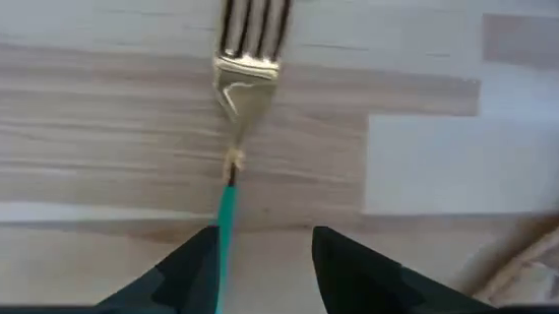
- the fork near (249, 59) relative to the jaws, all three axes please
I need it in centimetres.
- 0.7 cm to the left, then 5.8 cm up, then 3.9 cm forward
